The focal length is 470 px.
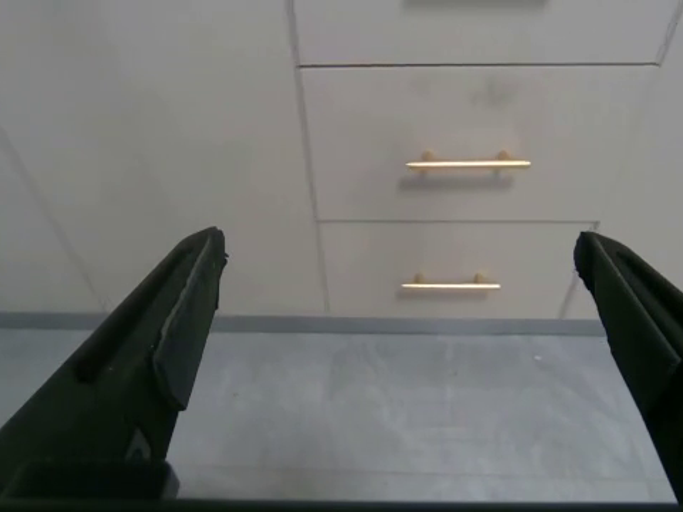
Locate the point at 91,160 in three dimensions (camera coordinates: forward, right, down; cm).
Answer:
(65.9, -33.9, -13.2)

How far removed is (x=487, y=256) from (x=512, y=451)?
293 mm

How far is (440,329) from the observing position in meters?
0.83

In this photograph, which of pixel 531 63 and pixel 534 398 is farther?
pixel 534 398

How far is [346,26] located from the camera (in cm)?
49.9

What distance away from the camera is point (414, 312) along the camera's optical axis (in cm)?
83.6

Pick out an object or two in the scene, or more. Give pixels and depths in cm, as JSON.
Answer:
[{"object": "drawers", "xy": [470, 142], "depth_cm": 58.3}]

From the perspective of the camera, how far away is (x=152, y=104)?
1.934ft

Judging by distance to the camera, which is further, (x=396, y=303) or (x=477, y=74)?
(x=396, y=303)

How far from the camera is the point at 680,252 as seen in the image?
0.68 m

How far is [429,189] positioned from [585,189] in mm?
214

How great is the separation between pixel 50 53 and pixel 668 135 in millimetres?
743

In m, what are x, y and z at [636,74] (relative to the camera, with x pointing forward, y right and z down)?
(0.504, 0.334, -0.205)

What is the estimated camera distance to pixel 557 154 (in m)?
0.58

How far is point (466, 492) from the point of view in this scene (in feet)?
2.15

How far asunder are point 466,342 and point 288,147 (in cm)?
45.2

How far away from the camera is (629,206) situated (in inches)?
24.94
